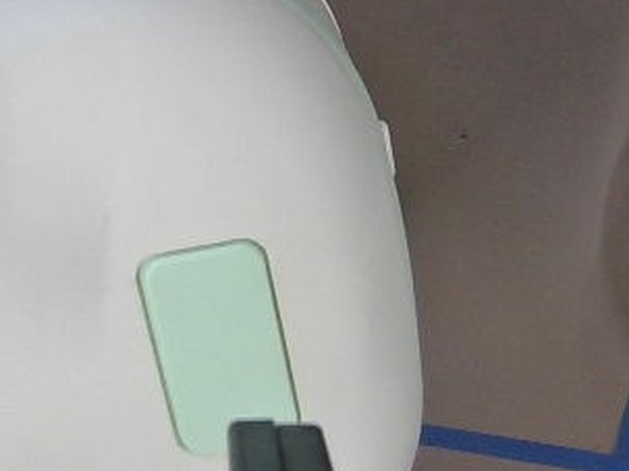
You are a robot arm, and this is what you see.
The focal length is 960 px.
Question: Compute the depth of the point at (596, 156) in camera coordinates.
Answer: 37.2 centimeters

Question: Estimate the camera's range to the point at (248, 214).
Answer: 18.4 centimeters

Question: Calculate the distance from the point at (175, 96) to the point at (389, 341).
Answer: 6.8 centimeters

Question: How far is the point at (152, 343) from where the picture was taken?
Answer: 19.2 centimeters

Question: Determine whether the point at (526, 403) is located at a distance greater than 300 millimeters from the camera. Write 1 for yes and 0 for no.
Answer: 1

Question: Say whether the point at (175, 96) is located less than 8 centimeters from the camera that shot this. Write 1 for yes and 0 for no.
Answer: 0

